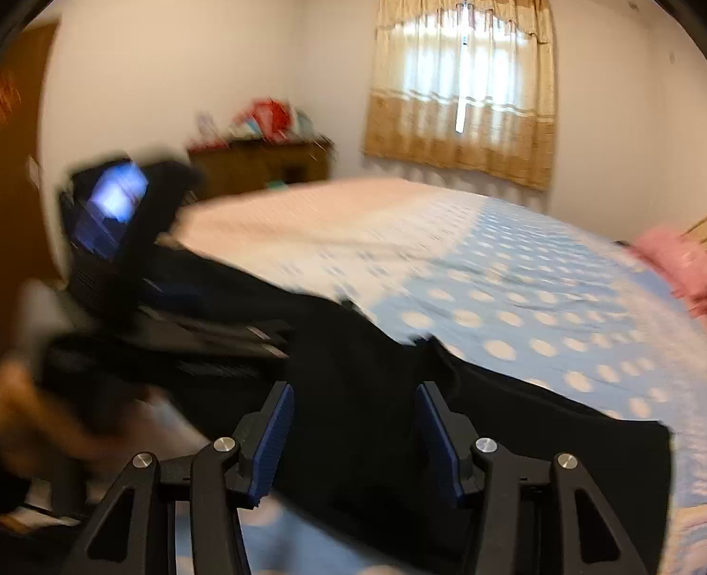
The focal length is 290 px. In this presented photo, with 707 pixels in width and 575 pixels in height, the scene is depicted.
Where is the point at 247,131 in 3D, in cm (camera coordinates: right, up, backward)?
(-79.3, 120.7, -188.9)

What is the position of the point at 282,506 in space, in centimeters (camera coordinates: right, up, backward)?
(-3.8, -11.4, -11.8)

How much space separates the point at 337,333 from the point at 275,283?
0.130 metres

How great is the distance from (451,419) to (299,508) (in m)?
0.099

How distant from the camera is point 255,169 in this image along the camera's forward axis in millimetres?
1799

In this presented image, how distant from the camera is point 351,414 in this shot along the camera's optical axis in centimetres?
17.2

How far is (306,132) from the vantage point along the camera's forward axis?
2.402 m

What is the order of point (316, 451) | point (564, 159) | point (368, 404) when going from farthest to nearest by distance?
1. point (564, 159)
2. point (368, 404)
3. point (316, 451)

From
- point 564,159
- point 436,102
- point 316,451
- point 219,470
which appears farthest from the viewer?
point 436,102

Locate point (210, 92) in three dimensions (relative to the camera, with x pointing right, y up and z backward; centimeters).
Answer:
(-109.7, 155.2, -169.8)

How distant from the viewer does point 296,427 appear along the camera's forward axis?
16.1 cm

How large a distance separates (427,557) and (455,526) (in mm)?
22

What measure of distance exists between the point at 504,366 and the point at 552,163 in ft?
6.995

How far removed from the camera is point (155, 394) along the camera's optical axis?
16.8 centimetres

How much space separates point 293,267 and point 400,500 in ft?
1.009

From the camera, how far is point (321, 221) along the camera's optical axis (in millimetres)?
573

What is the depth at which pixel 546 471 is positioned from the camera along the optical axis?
57 millimetres

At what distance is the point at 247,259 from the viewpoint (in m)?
0.385

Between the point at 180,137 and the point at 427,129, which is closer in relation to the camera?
the point at 180,137

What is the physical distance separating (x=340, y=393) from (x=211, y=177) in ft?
6.656

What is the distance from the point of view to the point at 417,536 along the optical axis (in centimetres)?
10.3

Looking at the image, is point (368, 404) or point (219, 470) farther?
point (368, 404)

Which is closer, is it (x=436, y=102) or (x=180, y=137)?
(x=180, y=137)
